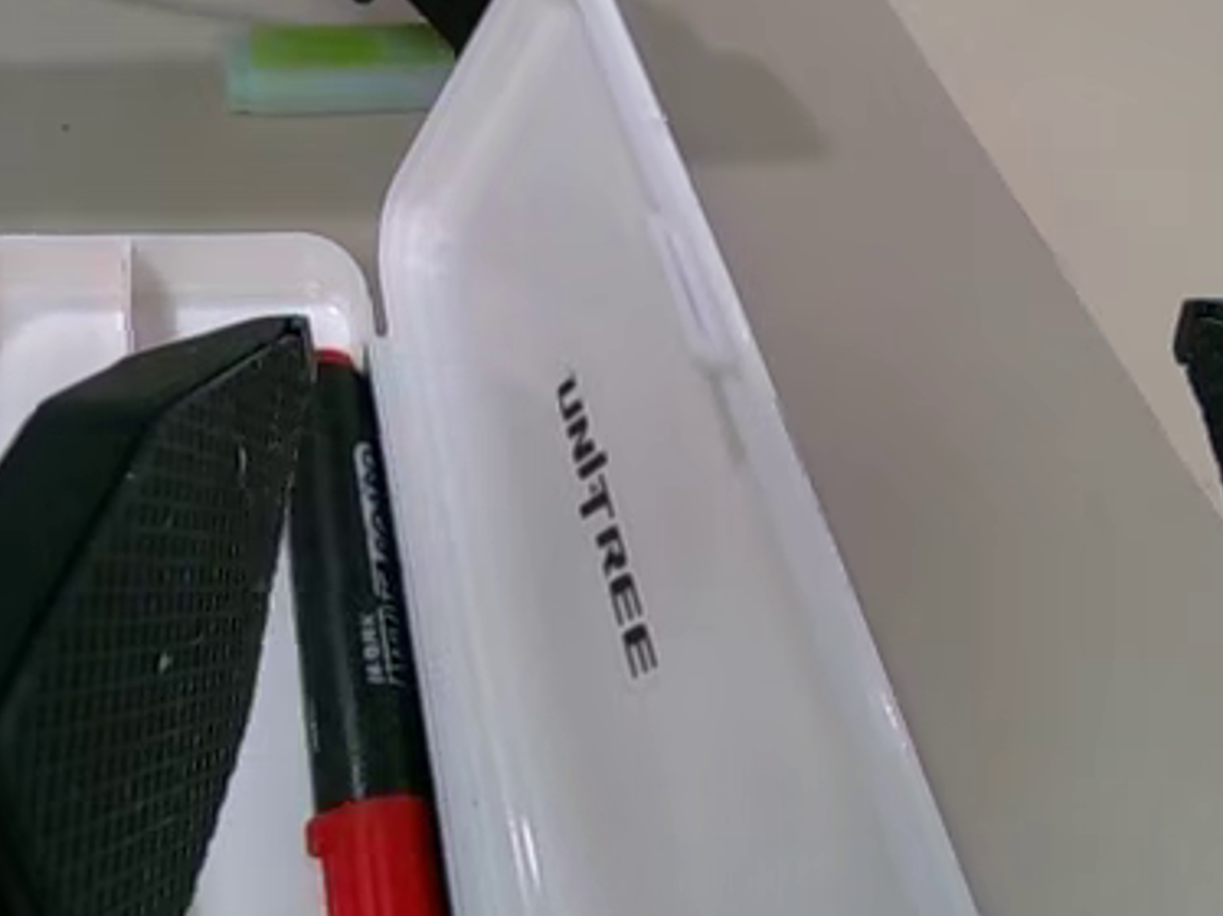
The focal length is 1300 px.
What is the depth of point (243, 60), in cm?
33.1
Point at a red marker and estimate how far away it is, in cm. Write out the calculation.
Pixel: (377, 842)
Edges: (305, 708), (415, 694)
Size in the image = √((415 − 305)² + (708 − 694)²) = 111 px
Actual size ≈ 1.8 cm
Distance from the camera = focal length × actual size ÷ size in the image = 1300 × 1.8 ÷ 111 = 21.1 cm
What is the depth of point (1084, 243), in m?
0.369
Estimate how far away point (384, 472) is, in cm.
24.9
